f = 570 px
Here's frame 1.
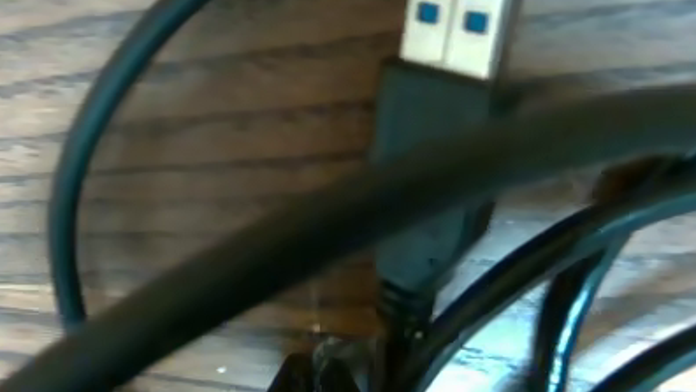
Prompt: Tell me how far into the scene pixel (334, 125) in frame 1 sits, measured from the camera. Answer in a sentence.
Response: The camera is separated from pixel (334, 125) in frame 1 by 78 mm.

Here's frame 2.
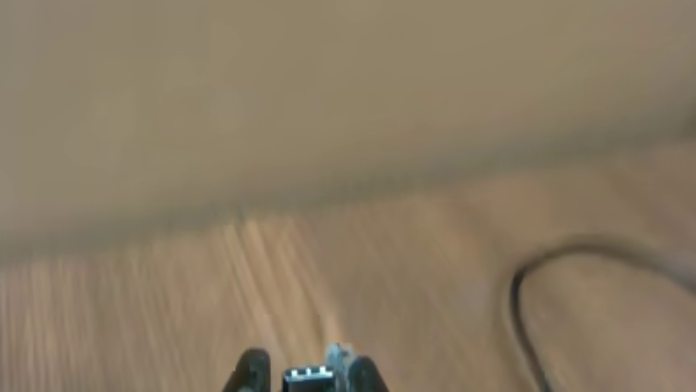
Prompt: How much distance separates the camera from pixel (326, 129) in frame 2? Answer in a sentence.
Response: The z-distance from the camera to pixel (326, 129) in frame 2 is 320 mm.

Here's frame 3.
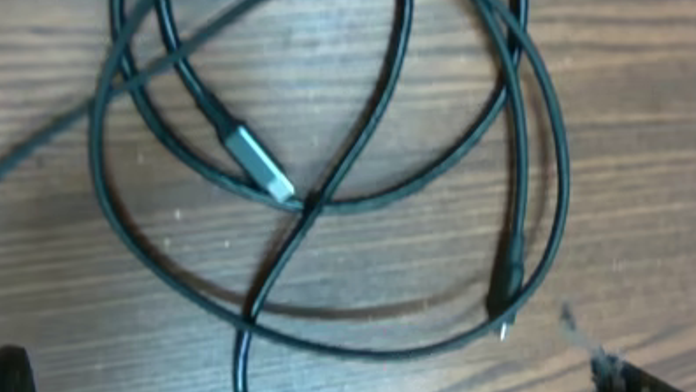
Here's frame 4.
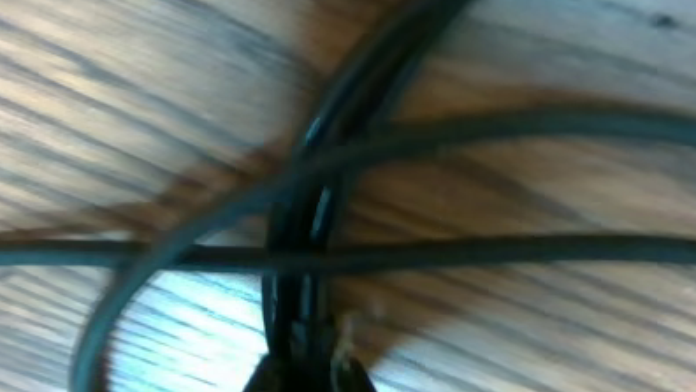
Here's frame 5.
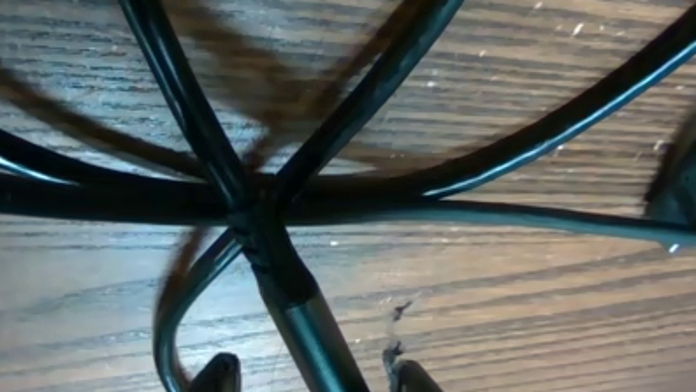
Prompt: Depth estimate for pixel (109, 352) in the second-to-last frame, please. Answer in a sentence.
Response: In camera coordinates, pixel (109, 352) in the second-to-last frame has a depth of 101 mm.

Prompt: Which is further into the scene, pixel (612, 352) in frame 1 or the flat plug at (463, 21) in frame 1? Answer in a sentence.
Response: Between pixel (612, 352) in frame 1 and the flat plug at (463, 21) in frame 1, the greater distance from the camera belongs to pixel (612, 352) in frame 1.

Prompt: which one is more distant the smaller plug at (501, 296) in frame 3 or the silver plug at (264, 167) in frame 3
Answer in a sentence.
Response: Between the smaller plug at (501, 296) in frame 3 and the silver plug at (264, 167) in frame 3, the object deeper in the scene is the smaller plug.

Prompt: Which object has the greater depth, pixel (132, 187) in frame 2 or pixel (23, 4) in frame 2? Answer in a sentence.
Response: Of pixel (132, 187) in frame 2 and pixel (23, 4) in frame 2, the more distant from the viewpoint is pixel (132, 187) in frame 2.

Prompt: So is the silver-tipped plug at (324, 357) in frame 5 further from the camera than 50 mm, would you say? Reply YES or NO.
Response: YES

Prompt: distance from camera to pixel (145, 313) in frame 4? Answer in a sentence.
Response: The estimated depth of pixel (145, 313) in frame 4 from the camera is 97 mm.

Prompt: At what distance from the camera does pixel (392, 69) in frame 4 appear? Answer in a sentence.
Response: The z-distance from the camera to pixel (392, 69) in frame 4 is 79 mm.

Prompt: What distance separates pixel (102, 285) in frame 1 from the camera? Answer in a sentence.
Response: The estimated depth of pixel (102, 285) in frame 1 from the camera is 93 mm.

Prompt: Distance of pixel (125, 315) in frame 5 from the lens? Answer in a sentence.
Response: Looking through the camera, pixel (125, 315) in frame 5 is about 126 mm away.

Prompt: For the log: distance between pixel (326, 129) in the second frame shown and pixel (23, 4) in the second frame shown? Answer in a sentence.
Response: Measured point to point, pixel (326, 129) in the second frame shown and pixel (23, 4) in the second frame shown are 163 mm apart.

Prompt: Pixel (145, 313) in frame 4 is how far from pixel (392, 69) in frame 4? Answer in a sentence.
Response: The 3D distance between pixel (392, 69) in frame 4 and pixel (145, 313) in frame 4 comes to 59 mm.

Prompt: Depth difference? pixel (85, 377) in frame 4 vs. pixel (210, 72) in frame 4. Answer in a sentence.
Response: The distance from the camera to pixel (85, 377) in frame 4 minus the distance to pixel (210, 72) in frame 4 comes out to 22 mm.

